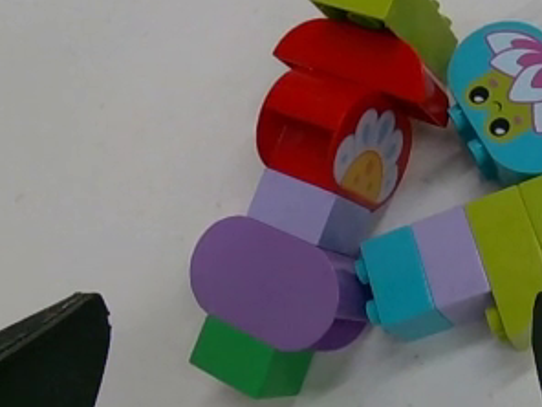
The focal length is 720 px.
Operator: How far does the camera sit from pixel (436, 395)? Reply in plain English.
Robot: Close to 9.8 inches.
Operator: Give an estimate of the distance between pixel (498, 259) and pixel (165, 153). Reply in plain English.
Robot: It's about 6.8 inches.
Operator: Report the depth value at pixel (235, 134). Reply in plain English.
Robot: Around 12.9 inches.
Operator: Tell me how far into the scene pixel (486, 220) sits, measured from the camera. Reply in plain English.
Robot: The depth is 9.1 inches.
Operator: What depth would a depth sensor at the camera report for pixel (498, 259)? Reply in plain English.
Robot: Maybe 8.8 inches.
Operator: the depth at pixel (207, 398)? Reply in plain English.
Robot: I'd say 11.3 inches.
